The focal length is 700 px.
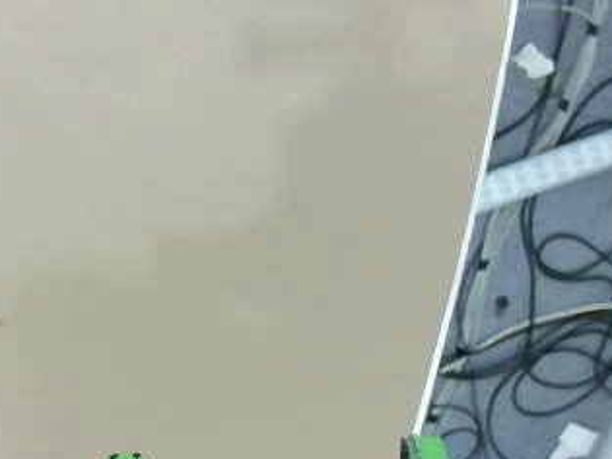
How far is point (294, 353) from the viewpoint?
0.301m

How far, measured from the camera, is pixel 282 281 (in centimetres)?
29.0

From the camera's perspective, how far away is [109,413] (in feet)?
0.987

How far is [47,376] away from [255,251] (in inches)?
4.28

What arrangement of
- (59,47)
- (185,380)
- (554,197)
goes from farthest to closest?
(554,197), (185,380), (59,47)

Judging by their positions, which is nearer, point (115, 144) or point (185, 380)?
point (115, 144)

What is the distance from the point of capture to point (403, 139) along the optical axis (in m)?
0.277

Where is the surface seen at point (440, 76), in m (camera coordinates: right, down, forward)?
(0.053, -0.061, 0.270)

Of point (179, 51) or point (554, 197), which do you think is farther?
point (554, 197)

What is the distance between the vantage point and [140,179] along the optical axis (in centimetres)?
27.1

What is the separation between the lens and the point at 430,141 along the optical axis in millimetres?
278

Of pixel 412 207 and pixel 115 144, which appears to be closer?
pixel 115 144

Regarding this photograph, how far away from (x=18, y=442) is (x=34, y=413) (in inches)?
0.78

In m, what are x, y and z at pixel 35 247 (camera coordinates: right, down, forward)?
(-0.110, 0.006, 0.274)

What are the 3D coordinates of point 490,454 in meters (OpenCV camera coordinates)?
(0.374, 0.439, 1.321)

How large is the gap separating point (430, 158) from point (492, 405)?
111.0cm

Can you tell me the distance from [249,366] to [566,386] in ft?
3.782

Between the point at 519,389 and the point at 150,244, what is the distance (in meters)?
1.146

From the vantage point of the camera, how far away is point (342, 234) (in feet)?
0.940

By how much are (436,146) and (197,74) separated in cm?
9.8

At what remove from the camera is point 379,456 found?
32.4 centimetres

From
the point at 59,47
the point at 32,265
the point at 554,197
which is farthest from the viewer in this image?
the point at 554,197

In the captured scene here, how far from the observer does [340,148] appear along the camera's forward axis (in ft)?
0.903
